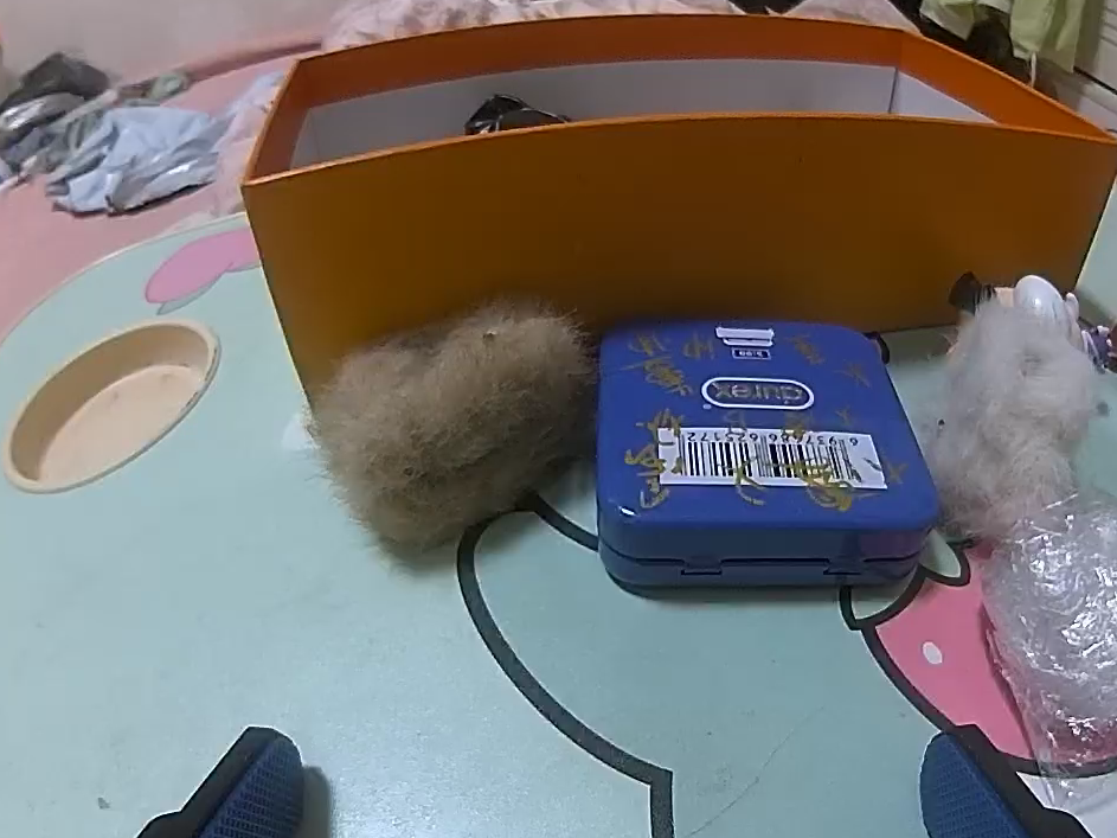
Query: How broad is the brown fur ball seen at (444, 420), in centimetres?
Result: Roughly 5.8 centimetres
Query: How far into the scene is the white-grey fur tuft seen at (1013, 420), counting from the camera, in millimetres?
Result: Roughly 119 millimetres
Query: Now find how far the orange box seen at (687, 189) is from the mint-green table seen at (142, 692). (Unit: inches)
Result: Roughly 5.9 inches
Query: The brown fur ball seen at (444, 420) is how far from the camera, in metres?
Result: Roughly 0.126 metres
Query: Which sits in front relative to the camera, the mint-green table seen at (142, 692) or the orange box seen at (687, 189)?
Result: The mint-green table
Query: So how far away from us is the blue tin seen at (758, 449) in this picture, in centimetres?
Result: Roughly 12.9 centimetres
